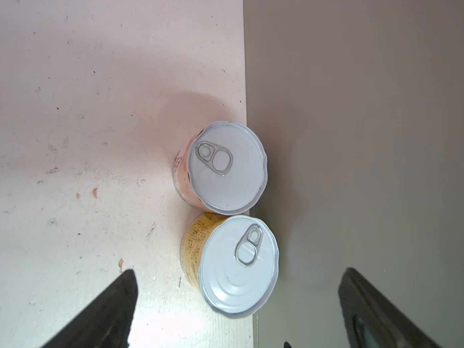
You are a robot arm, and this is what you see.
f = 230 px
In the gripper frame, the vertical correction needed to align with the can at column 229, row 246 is 6 cm down.
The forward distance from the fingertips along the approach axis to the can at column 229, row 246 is 7 cm.
